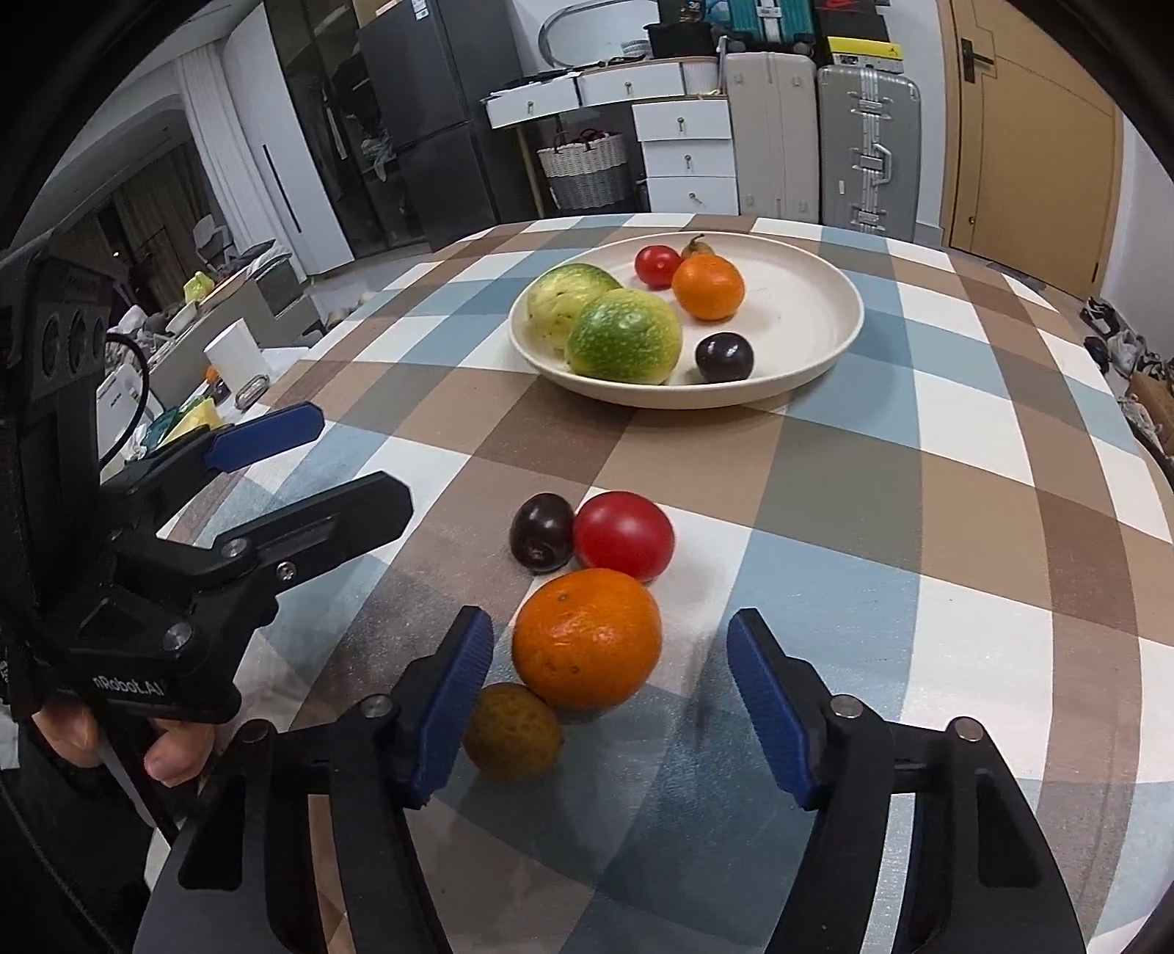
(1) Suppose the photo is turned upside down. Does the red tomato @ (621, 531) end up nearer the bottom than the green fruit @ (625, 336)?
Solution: No
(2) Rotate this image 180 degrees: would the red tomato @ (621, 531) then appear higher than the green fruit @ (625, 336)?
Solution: Yes
